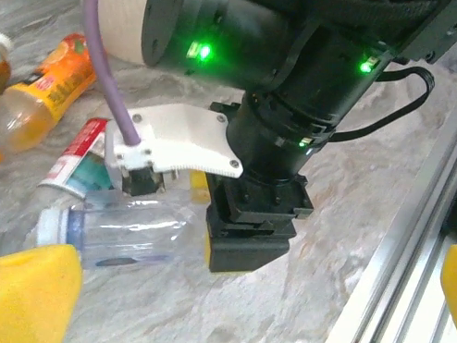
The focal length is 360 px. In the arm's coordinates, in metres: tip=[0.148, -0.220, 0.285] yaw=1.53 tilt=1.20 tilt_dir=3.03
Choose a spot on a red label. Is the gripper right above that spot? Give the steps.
Red label: pixel (95, 126)
Where the gripper would land: below the picture
Offset right in the picture ~ -0.138 m
Offset up in the picture ~ 0.219 m
Picture right, in the arm's axes = (cos(yaw), sin(yaw)) = (cos(1.53), sin(1.53)) = (0.041, 0.999)
Picture up, in the arm's axes = (-sin(yaw), cos(yaw)) = (-0.999, 0.041)
Move = offset right * picture right + offset up * picture up = -0.138 * (0.041, 0.999) + 0.219 * (-0.999, 0.041) = (-0.224, -0.129) m
Goal = tip + move = (0.148, -0.220) + (-0.224, -0.129) = (-0.076, -0.349) m
Length of the move = sqrt((-0.224)**2 + (-0.129)**2) = 0.258 m
Lined up (within 0.02 m)? 0.258 >= 0.02, so no
